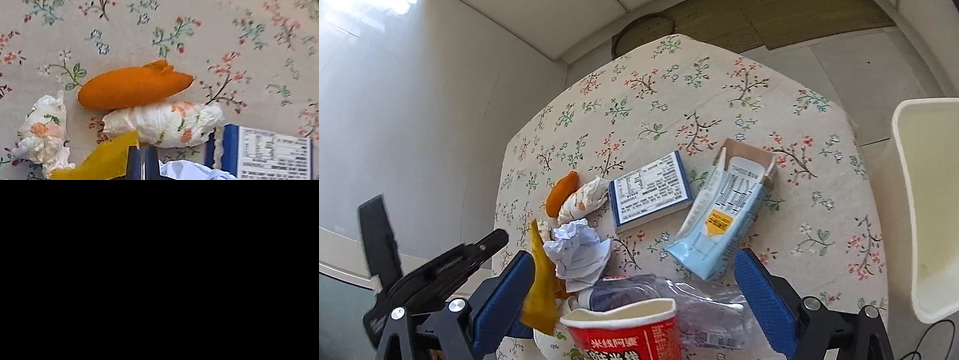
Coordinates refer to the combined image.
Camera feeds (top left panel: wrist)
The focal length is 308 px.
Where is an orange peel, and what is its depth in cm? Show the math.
Pixel: (135, 84)
Opposite edges: (77, 98), (189, 74)
Size in the image = √((189 − 77)² + (98 − 74)²) = 115 px
Actual size ≈ 8.6 cm
Distance from the camera = focal length × actual size / size in the image = 308 × 8.6 / 115 = 23.0 cm
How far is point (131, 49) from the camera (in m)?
0.259
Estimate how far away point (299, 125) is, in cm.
27.9
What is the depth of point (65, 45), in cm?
24.8
